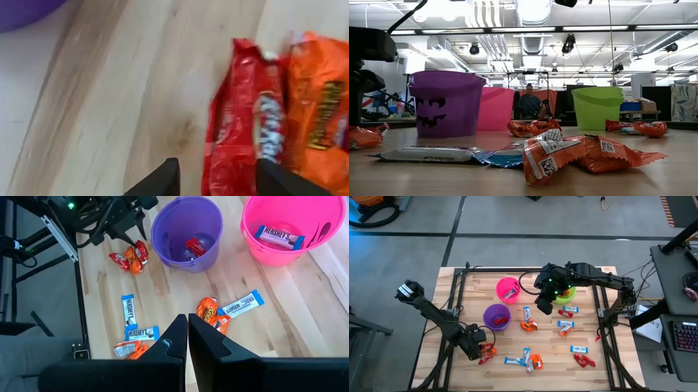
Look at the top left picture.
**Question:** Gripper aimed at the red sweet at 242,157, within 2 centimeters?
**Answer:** Yes

